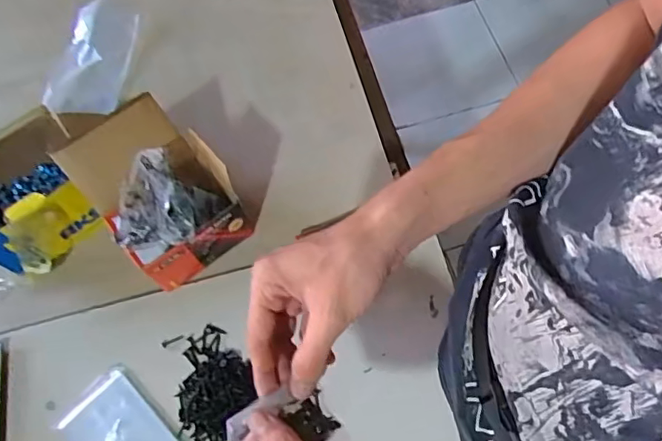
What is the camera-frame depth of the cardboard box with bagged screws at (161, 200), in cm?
59.8
